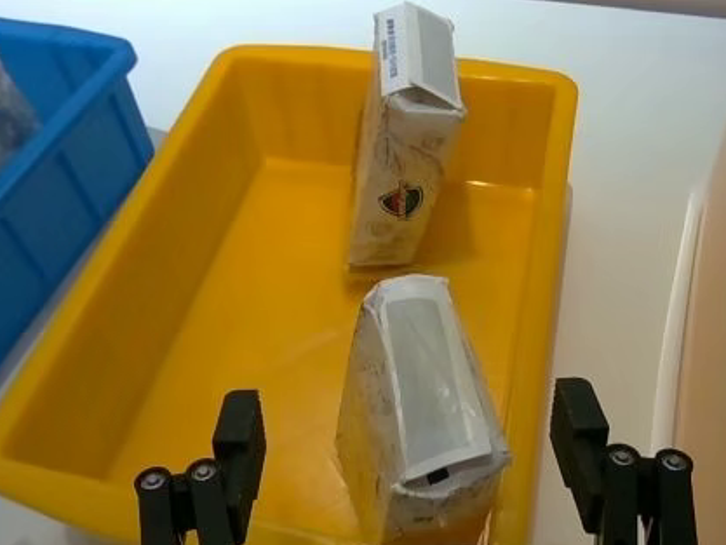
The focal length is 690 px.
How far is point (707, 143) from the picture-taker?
0.39 meters

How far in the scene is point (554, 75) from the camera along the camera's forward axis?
33.0 centimetres

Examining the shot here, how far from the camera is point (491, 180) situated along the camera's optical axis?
37.9cm

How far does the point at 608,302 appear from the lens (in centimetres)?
33.5

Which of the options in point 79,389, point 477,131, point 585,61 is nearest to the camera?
point 79,389

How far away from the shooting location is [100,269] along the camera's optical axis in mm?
278

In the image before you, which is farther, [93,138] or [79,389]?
[93,138]

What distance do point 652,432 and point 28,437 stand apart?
0.25 meters

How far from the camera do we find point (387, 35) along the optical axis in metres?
0.29

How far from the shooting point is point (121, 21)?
0.52m

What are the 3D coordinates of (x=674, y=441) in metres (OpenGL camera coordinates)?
(0.133, -0.072, -0.284)

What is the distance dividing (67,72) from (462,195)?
9.10 inches

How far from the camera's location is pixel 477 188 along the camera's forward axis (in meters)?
0.38

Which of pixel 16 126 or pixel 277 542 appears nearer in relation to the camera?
pixel 277 542

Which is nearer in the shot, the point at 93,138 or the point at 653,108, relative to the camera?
the point at 93,138

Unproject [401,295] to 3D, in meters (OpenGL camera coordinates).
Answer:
(0.011, -0.007, -0.202)

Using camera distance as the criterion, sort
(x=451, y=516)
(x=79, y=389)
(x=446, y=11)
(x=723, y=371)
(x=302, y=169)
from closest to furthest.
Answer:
(x=451, y=516), (x=723, y=371), (x=79, y=389), (x=302, y=169), (x=446, y=11)

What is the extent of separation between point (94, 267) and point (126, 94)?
138 mm

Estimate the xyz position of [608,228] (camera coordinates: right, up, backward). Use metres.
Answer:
(0.131, 0.023, -0.363)

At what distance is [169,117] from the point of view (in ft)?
1.47

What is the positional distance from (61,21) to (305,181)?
0.901 ft

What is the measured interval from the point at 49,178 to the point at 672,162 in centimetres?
33.4

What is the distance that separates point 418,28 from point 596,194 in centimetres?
15.2
